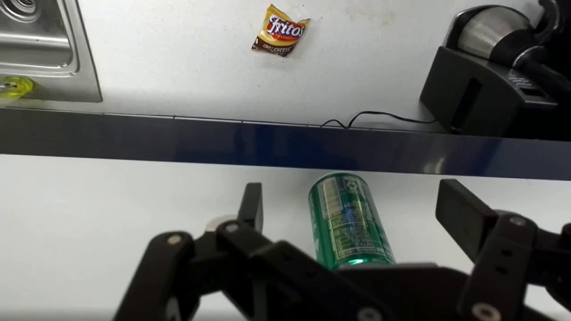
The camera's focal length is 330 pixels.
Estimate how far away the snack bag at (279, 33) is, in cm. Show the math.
True span ~ 9.6 cm
Opposite edges: (272, 53), (287, 16)
Span in pixels = sqrt((287 - 272)**2 + (53 - 16)**2) = 40 px
Distance = focal length * true span / span in pixels = 330 * 9.6 / 40 = 79.2 cm
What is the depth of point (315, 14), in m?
0.813
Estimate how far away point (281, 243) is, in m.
0.100
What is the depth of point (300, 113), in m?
0.983
